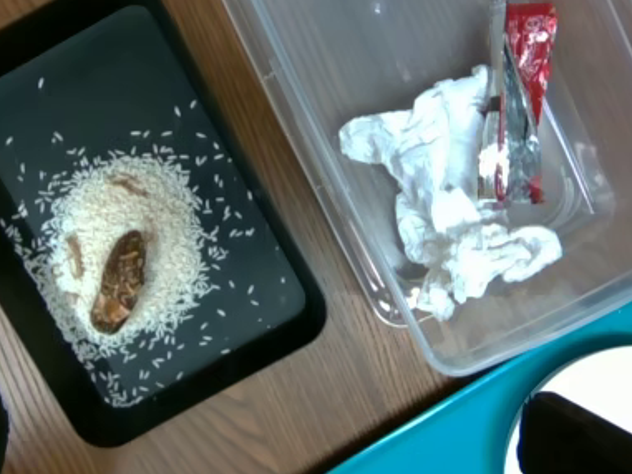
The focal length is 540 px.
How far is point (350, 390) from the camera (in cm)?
39.7
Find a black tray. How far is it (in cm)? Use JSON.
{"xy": [95, 45], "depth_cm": 36.8}
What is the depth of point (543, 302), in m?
0.382
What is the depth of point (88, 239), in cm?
37.3
